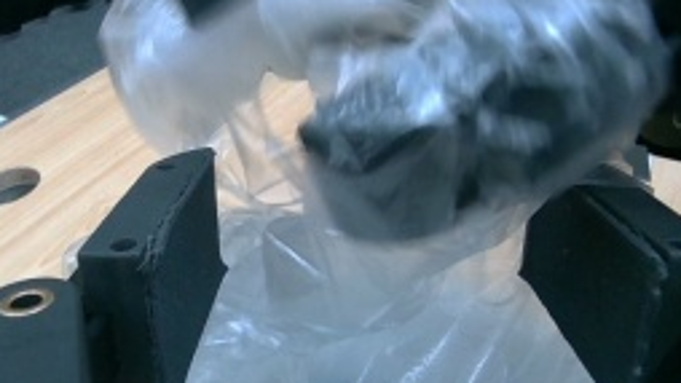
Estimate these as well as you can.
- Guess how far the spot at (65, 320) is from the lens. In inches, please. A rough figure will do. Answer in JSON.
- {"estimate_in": 3}
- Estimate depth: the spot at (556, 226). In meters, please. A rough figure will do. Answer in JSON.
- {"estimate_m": 0.10}
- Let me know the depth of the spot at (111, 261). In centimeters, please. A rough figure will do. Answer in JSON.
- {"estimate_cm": 7}
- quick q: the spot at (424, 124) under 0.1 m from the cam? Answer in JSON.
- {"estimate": true}
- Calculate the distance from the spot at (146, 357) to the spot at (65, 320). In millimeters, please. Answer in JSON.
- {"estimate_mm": 14}
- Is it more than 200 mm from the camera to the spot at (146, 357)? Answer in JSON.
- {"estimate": false}
